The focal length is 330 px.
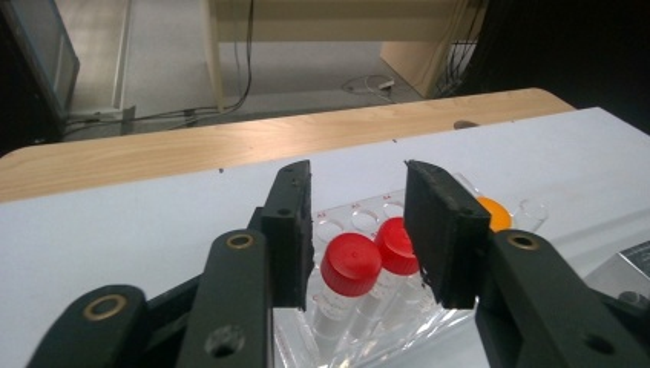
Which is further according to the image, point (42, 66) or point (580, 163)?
point (42, 66)

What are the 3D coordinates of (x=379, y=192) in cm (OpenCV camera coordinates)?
(5.4, 0.8, 32.7)

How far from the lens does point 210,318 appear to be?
54 millimetres

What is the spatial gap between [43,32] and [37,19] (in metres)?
0.05

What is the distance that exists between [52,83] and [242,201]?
133.7 cm

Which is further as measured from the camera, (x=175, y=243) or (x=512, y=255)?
(x=175, y=243)

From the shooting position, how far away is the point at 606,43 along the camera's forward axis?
3.179 feet

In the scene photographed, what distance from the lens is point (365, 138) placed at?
1.394ft

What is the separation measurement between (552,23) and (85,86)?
6.560ft

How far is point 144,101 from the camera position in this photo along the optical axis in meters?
1.59

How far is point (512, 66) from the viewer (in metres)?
1.28

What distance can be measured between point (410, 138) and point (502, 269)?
0.35 metres

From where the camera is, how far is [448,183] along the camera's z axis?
0.09m

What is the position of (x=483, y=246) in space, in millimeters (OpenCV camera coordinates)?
(37, 14, 77)

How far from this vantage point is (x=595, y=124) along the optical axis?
49.3 cm

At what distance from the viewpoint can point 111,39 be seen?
2.02 meters

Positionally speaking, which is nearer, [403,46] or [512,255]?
[512,255]
